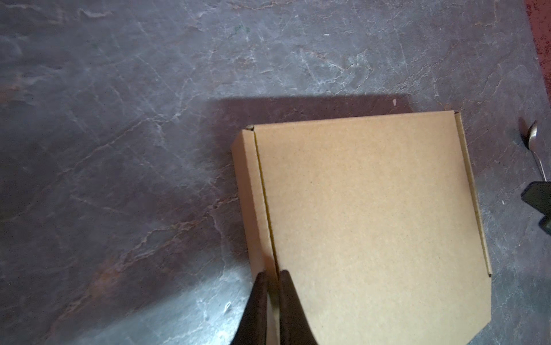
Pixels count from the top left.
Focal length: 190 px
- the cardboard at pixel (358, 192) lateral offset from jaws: Right 55 mm.
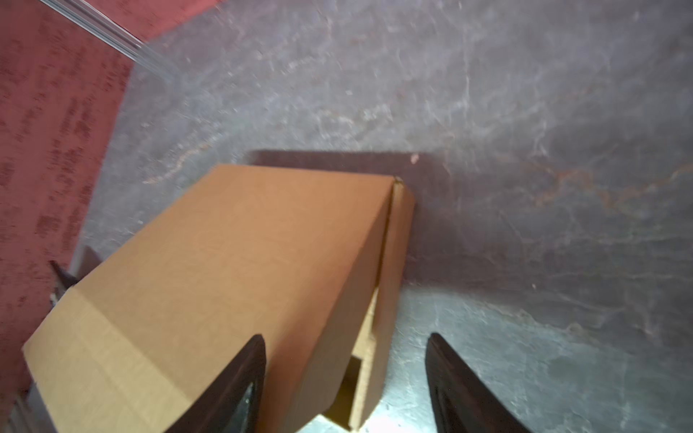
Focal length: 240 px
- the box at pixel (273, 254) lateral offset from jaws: Left 39 mm.
